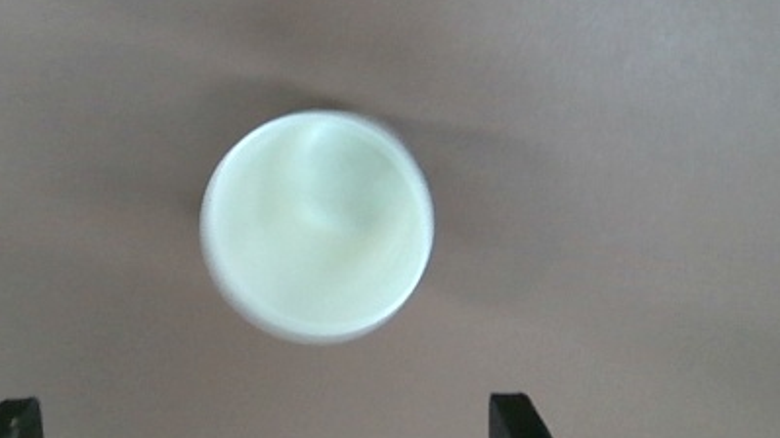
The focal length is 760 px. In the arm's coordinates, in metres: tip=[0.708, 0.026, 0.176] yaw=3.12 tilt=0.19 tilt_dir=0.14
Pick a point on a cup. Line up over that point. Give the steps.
Cup: pixel (315, 221)
Spot straight below the gripper: (359, 210)
Gap right in the image ≈ -0.018 m
Gap up in the image ≈ -0.004 m
Image right, in the arm's axes = (cos(yaw), sin(yaw)) = (cos(3.12), sin(3.12)) = (-1.000, 0.022)
Image up, in the arm's axes = (-sin(yaw), cos(yaw)) = (-0.022, -1.000)
Move = gap right × image right + gap up × image up = -0.018 × (-1.000, 0.022) + (-0.004) × (-0.022, -1.000) = (0.018, 0.004) m
Goal = tip + move = (0.708, 0.026) + (0.018, 0.004) = (0.726, 0.030) m
Length of the move = √(0.018² + 0.004²) = 0.018 m
Lined up to begin with (within 0.02 m)? 0.018 < 0.02, so yes
